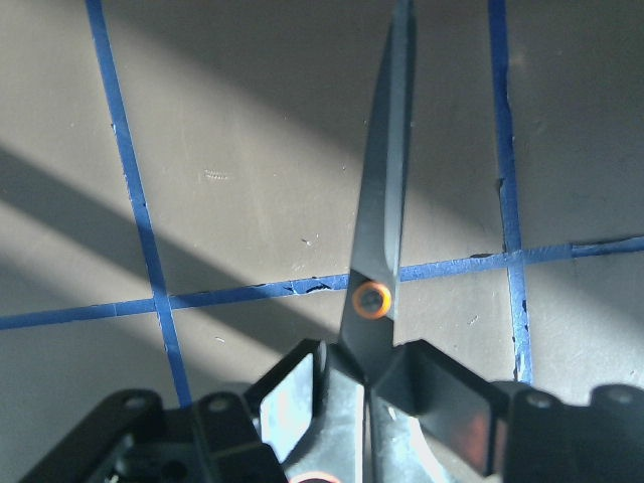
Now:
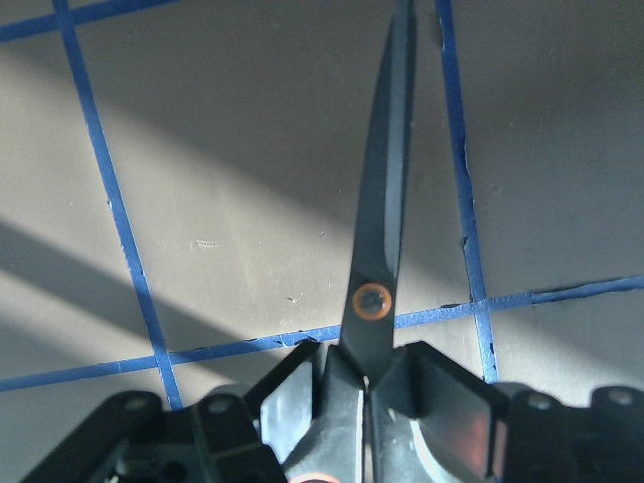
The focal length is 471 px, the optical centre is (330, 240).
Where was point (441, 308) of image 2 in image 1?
[470, 258]
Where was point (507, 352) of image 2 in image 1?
[541, 312]
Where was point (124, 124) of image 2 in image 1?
[133, 38]
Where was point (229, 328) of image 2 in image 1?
[237, 271]
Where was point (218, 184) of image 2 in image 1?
[232, 109]
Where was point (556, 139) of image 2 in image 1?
[609, 71]
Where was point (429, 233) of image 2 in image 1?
[461, 173]
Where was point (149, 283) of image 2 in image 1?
[152, 216]
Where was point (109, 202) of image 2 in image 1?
[113, 125]
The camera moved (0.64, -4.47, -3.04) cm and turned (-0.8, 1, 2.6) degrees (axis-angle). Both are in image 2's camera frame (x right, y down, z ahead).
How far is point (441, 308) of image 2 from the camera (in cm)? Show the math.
Same point in image 1: (470, 258)
Lens distortion: small
Without the rotation = (470, 258) rotated by (0.8, -1, -2.6) degrees = (462, 245)
Disparity in y = 245 − 308 = -63 px
Pixels from centre = 245 − 240 = 5 px
Depth = (focal length × move down − pixels from centre × move ahead) ÷ disparity = (471 × (-4.47) − 5 × (-3.04)) ÷ (-63) = (-2105.37 − (-15.2)) ÷ (-63) = -2090.17 ÷ (-63) = 33.2 cm
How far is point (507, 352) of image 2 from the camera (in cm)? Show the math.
Same point in image 1: (541, 312)
Lens distortion: small
Without the rotation = (541, 312) rotated by (0.8, -1, -2.6) degrees = (534, 295)
Disparity in y = 295 − 352 = -57 px
Pixels from centre = 295 − 240 = 55 px
Depth = (focal length × move down − pixels from centre × move ahead) ÷ disparity = (471 × (-4.47) − 55 × (-3.04)) ÷ (-57) = (-2105.37 − (-167.2)) ÷ (-57) = -1938.17 ÷ (-57) = 34.0 cm
